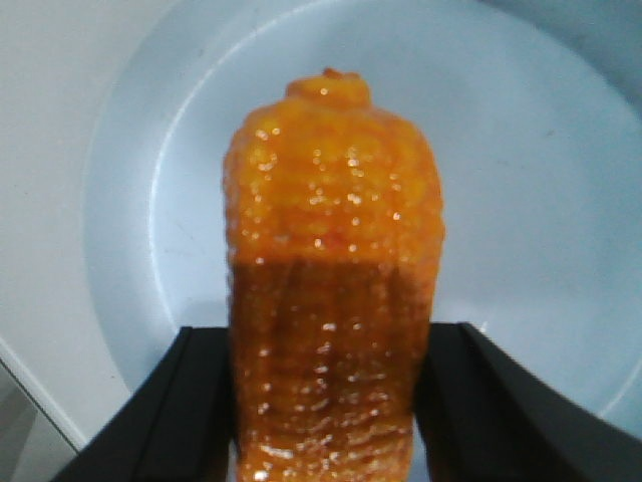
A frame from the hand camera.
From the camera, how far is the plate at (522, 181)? About 13.5cm.
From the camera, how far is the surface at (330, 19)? About 13.6cm.
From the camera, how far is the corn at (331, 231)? About 8.6cm.
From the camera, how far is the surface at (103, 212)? About 15.8cm.
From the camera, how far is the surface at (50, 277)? About 18.9cm.
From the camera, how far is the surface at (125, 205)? About 16.1cm.
